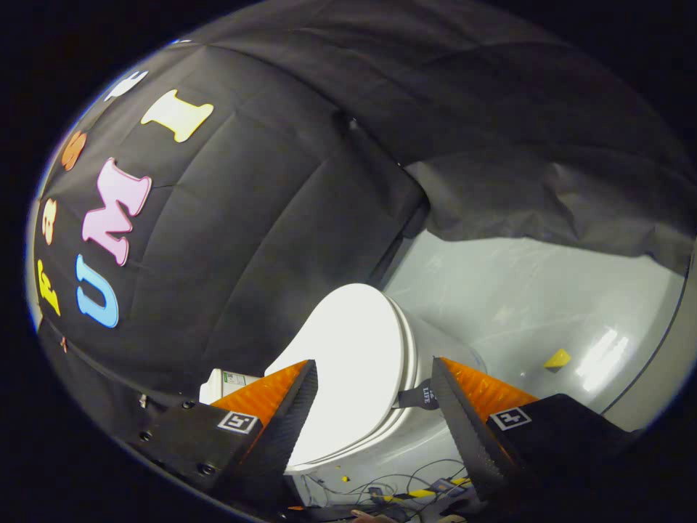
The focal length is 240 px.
From the camera's point of view, which is nearer: the surface at (x=300, y=194) or the white tank at (x=224, y=383)? The white tank at (x=224, y=383) is closest.
Figure out whether the surface at (x=363, y=235) or the surface at (x=189, y=216) is nearer the camera. Looks like the surface at (x=189, y=216).
Compared with the surface at (x=568, y=283), is the surface at (x=459, y=247) closer to the camera? Write 1 for yes and 0 for no. 0
What distance is the surface at (x=275, y=225) from the camera at? Answer in cm. No need to be exact. Approximately 72 centimetres.
Give the depth of the surface at (x=316, y=144) relative to the camera. Answer in cm. No need to be exact. That's 65 centimetres.
